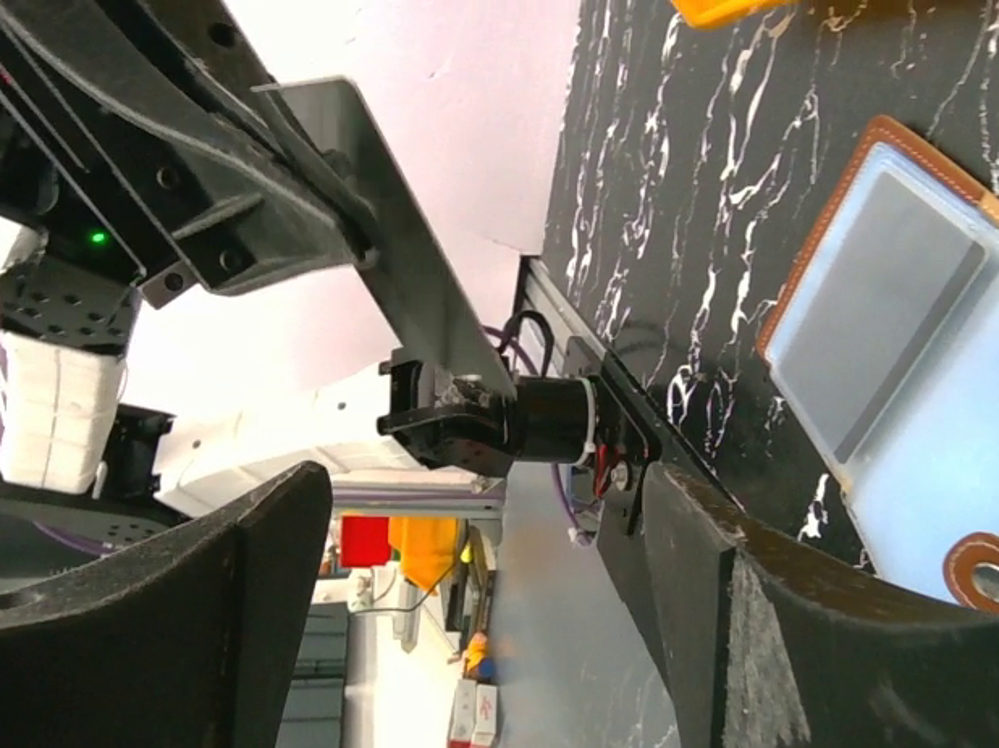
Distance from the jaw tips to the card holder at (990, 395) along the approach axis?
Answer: 33 mm
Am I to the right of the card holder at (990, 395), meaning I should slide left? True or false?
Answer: False
